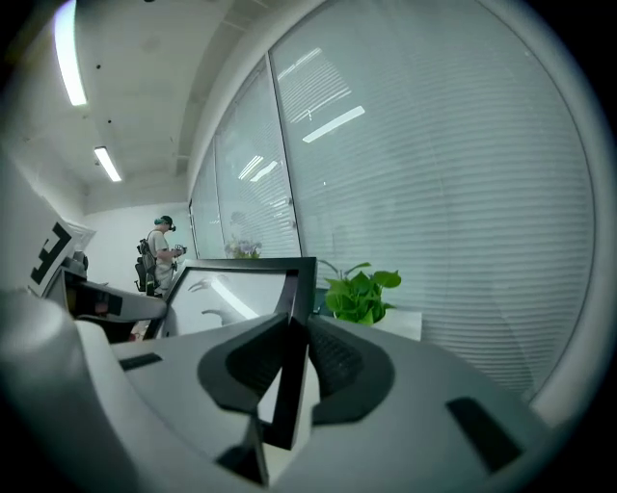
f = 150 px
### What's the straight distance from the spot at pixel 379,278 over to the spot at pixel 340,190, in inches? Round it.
About 13 in apart.

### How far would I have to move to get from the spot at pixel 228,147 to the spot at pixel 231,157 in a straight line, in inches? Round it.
7 in

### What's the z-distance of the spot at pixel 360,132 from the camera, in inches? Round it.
15 in, roughly.

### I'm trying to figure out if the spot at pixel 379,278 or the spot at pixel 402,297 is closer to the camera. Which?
The spot at pixel 379,278.

